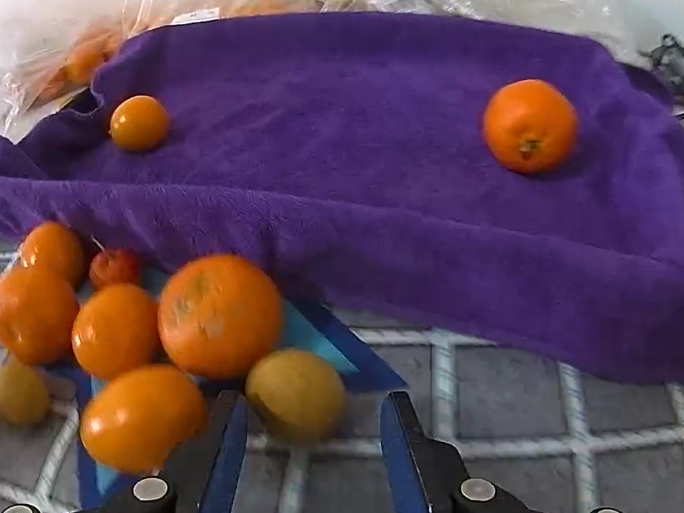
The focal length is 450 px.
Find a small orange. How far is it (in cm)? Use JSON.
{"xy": [151, 406], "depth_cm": 11.6}
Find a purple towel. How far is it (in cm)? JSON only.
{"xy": [326, 152], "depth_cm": 21.1}
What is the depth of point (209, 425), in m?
0.099
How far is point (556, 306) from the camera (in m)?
0.121
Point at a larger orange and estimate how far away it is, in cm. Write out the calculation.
Position in the image: (221, 310)
Edge pixels: (158, 317), (282, 317)
Size in the image = 282 - 158 = 124 px
True size ≈ 3.9 cm
Distance = focal length * true size / size in the image = 450 * 3.9 / 124 = 14.2 cm
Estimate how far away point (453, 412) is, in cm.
12.8
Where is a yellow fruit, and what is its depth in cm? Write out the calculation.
Position in the image: (294, 390)
Edge pixels: (269, 354), (327, 434)
Size in the image = sqrt((327 - 269)^2 + (434 - 354)^2) = 99 px
True size ≈ 2.8 cm
Distance = focal length * true size / size in the image = 450 * 2.8 / 99 = 12.7 cm
